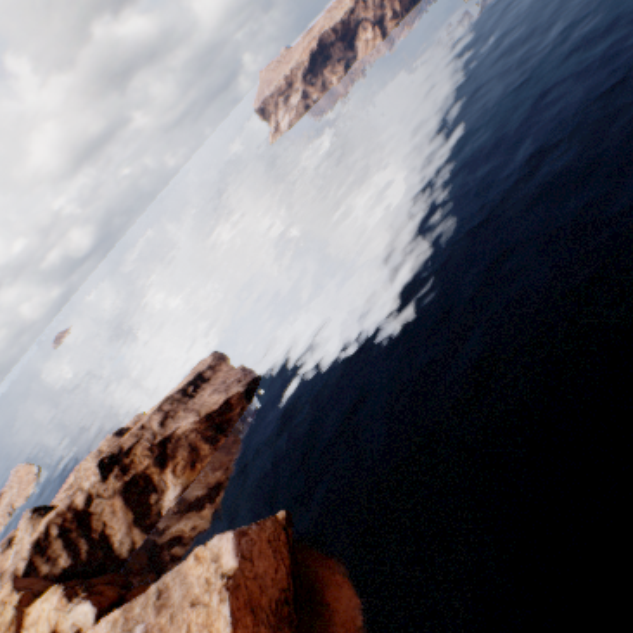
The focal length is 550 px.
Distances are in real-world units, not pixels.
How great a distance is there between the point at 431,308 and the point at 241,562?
2963 cm

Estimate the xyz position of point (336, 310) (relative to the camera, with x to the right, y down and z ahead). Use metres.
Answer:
(3.23, -0.60, 73.45)

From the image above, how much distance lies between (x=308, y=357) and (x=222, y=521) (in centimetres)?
2172

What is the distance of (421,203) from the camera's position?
7446cm

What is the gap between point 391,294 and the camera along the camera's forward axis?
6427 cm

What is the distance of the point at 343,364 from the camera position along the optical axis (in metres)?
62.7

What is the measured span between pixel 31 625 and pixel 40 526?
1422 cm

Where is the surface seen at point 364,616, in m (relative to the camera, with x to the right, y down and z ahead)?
(3.49, 21.05, 37.34)

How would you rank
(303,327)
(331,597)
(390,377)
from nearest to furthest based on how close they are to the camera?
(331,597)
(390,377)
(303,327)

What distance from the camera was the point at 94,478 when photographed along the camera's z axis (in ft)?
246

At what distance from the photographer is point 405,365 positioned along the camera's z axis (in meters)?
52.9

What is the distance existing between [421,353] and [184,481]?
3866 cm

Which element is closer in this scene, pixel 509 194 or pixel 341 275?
pixel 509 194

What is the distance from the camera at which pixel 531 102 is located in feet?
223

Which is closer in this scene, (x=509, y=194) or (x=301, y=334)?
(x=509, y=194)

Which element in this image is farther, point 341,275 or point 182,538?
point 341,275

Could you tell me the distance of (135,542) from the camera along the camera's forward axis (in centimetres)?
7383

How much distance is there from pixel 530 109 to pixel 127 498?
70.4 m

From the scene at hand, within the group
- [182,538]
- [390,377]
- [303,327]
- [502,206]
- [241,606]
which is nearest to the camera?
[241,606]

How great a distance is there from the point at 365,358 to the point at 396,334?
4.53m

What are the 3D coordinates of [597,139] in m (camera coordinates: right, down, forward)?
(27.90, -17.47, 51.85)

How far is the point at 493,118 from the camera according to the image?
73888 mm

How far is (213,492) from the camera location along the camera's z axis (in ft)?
221
